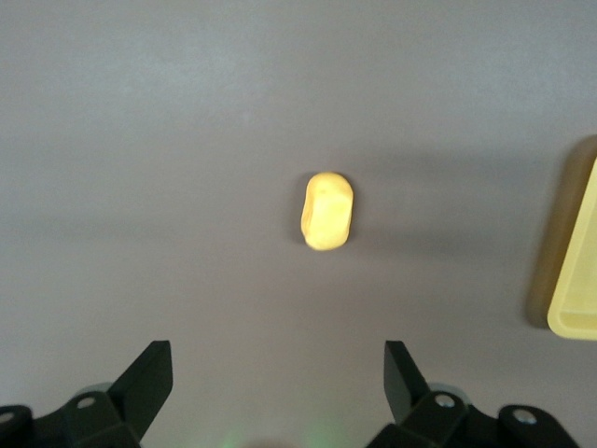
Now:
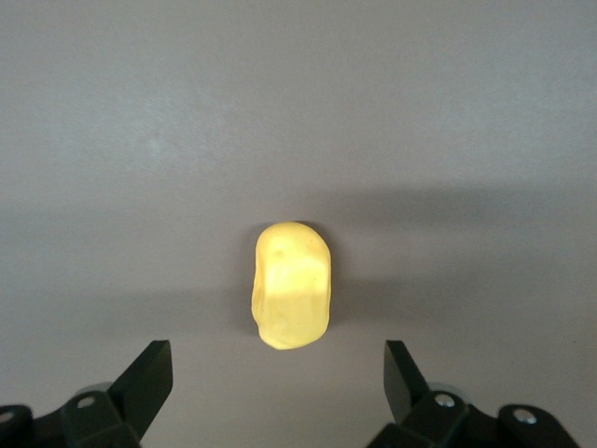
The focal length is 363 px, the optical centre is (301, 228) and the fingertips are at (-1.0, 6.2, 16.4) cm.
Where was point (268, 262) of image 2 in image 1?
[315, 197]
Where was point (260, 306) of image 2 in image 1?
[308, 222]
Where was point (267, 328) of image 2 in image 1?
[311, 235]
